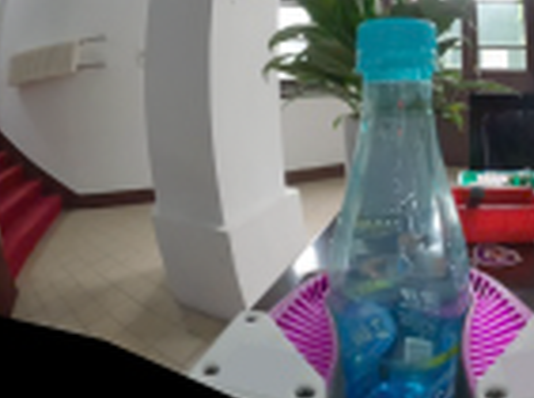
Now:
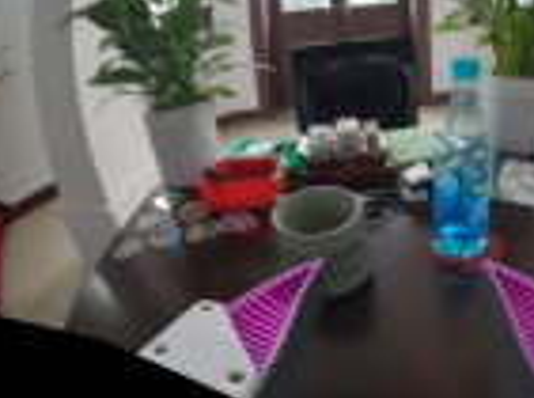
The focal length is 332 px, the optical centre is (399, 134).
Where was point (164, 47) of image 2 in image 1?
hidden
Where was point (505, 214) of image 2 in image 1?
out of view
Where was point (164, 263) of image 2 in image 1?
hidden
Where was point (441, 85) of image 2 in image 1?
out of view
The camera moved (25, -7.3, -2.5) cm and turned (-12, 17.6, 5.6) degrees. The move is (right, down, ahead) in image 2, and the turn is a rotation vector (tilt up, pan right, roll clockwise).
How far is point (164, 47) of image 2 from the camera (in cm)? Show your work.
Match in image 1: hidden, so can't triangulate
Estimated depth ≈ 45.6 cm
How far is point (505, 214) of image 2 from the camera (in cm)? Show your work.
Match in image 1: out of view, so can't triangulate
Estimated depth ≈ 44.2 cm
